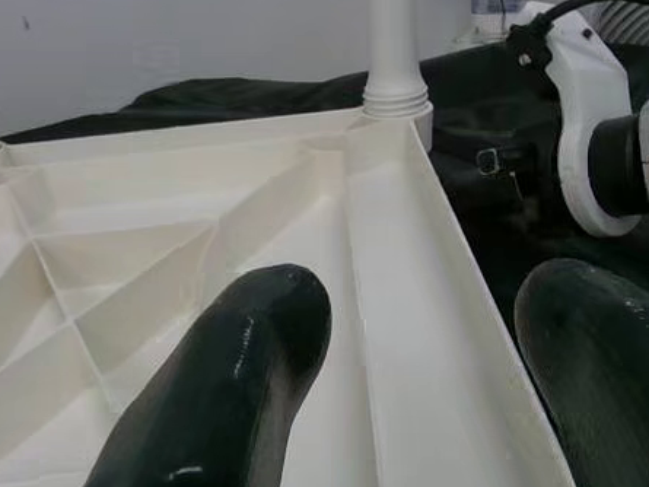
What's nearer the camera in this picture, point (403, 465) or point (452, 363)?
=> point (403, 465)
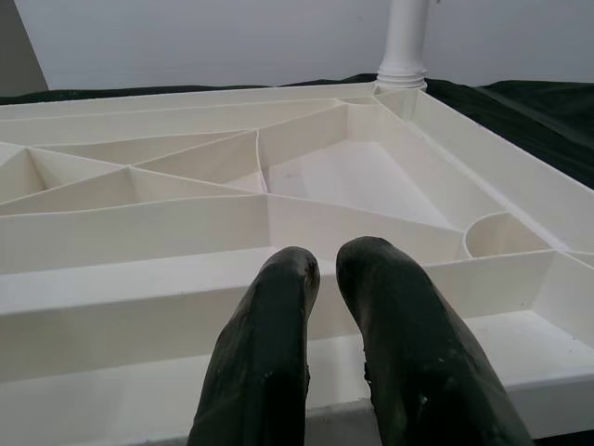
What's nearer the camera in this picture, point (481, 306) or point (410, 195)?
=> point (481, 306)
